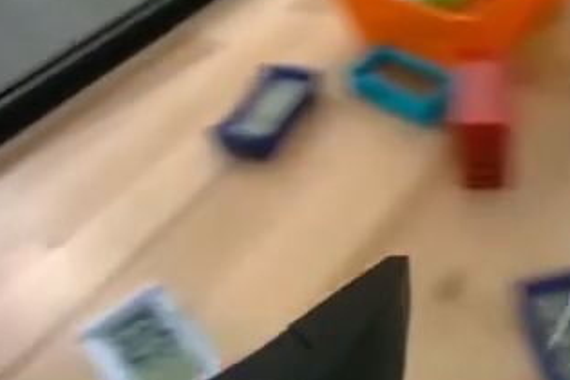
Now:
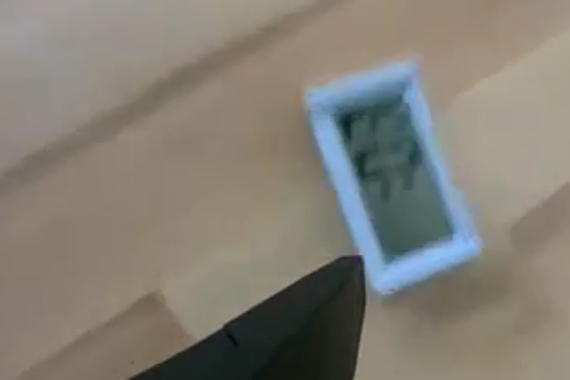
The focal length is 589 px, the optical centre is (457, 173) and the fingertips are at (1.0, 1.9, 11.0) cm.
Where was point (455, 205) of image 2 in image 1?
[203, 352]
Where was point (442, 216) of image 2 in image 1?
[196, 364]
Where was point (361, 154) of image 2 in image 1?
[128, 350]
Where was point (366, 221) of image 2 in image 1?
out of view
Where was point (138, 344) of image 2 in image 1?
out of view
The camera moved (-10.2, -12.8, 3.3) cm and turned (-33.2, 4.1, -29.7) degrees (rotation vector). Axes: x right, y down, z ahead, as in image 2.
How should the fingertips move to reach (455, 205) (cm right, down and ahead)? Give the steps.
Match in image 1: (203, 352)
Lens distortion: small
Corrected for the turn = (203, 352) rotated by (33.2, -4.1, 29.7) degrees = (166, -164)
Disparity in y = -164 - 205 = -369 px
Pixels from centre = -164 - 173 = -337 px
Depth = (focal length * move down - pixels from centre * move ahead) / disparity = (589 * (-12.8) - (-337) * 3.3) / (-369) = (-7539.2 - (-1112.1)) / (-369) = -6427.1 / (-369) = 17.4 cm
Right of the camera = (x - centre x) * depth / focal length = (455 - 457) * 17.4 / 589 = -0.1 cm
Down from the camera = (y - centre y) * depth / focal length = (205 - 173) * 17.4 / 589 = 0.9 cm
From the fingertips = (right, down, depth) - fingertips = (-0.1, 0.9, 17.4) - (1.0, 1.9, 11.0) = (-1.1, -1.0, 6.4) cm
Would closing now pinch that exact spot? no
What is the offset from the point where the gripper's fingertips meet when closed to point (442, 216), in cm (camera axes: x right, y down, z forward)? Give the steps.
Match in image 1: (196, 364)
Lens distortion: small
Corrected for the turn = (196, 364) rotated by (33.2, -4.1, 29.7) degrees = (156, -155)
Disparity in y = -155 - 216 = -371 px
Pixels from centre = -155 - 173 = -328 px
Depth = (focal length * move down - pixels from centre * move ahead) / disparity = (589 * (-12.8) - (-328) * 3.3) / (-371) = (-7539.2 - (-1082.4)) / (-371) = -6456.8 / (-371) = 17.4 cm
Right of the camera = (x - centre x) * depth / focal length = (442 - 457) * 17.4 / 589 = -0.4 cm
Down from the camera = (y - centre y) * depth / focal length = (216 - 173) * 17.4 / 589 = 1.3 cm
From the fingertips = (right, down, depth) - fingertips = (-0.4, 1.3, 17.4) - (1.0, 1.9, 11.0) = (-1.4, -0.6, 6.4) cm
Would closing now pinch that exact spot? no
